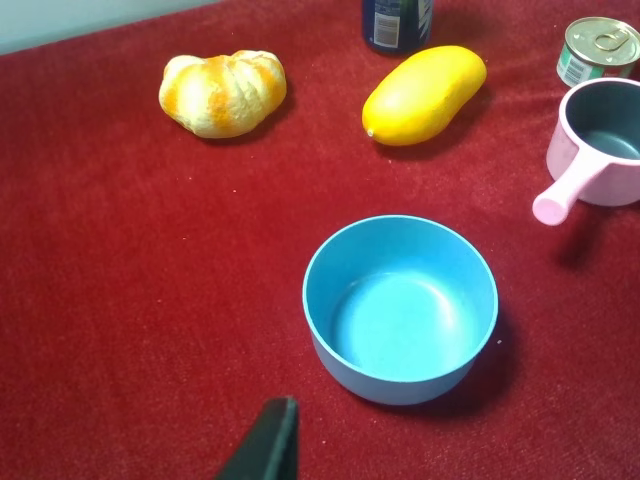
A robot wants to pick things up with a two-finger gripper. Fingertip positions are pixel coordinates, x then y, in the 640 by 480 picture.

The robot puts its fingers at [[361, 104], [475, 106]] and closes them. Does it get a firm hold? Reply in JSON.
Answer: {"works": true}

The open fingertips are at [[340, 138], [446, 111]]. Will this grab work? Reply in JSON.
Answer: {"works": false, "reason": "finger_hits_object"}

